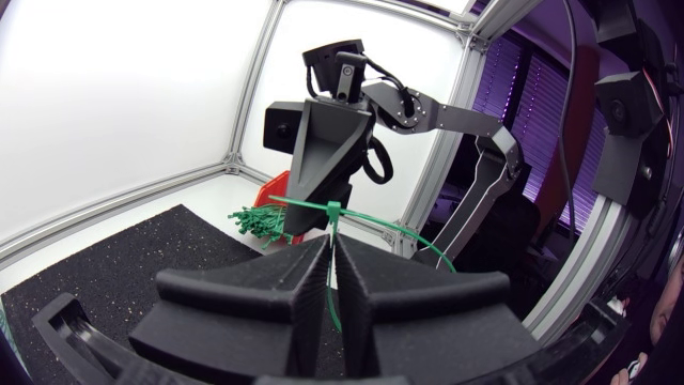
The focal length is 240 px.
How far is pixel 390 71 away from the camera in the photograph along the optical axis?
73.2cm

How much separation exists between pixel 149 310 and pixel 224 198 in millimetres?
484

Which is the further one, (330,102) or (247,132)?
(247,132)

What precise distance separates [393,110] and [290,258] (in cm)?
23.2

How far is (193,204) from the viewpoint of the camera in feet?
2.051

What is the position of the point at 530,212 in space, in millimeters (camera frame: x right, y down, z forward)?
(1137, 217, 1032)

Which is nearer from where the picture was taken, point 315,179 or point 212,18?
point 315,179

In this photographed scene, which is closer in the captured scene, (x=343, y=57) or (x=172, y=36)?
(x=343, y=57)

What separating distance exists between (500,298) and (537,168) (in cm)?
295.2

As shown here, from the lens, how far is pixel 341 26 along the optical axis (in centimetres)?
73.4

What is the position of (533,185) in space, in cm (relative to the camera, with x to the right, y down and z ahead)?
(224.8, 12.4, 200.9)

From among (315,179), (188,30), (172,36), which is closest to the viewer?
(315,179)

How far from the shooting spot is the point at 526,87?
1.846 metres

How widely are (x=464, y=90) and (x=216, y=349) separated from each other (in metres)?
0.817

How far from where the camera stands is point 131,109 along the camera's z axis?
435mm

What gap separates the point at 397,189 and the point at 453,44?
0.545 metres

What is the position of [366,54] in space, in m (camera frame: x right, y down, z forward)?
(0.114, -0.404, 0.739)

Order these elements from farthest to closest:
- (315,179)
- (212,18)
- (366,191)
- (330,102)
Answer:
(366,191), (212,18), (330,102), (315,179)

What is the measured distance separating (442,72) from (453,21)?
7.31 inches

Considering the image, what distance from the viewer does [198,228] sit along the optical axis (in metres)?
0.522

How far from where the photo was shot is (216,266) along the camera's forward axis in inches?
17.05

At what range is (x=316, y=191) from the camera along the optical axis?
141mm

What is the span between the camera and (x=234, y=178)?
2.934 ft
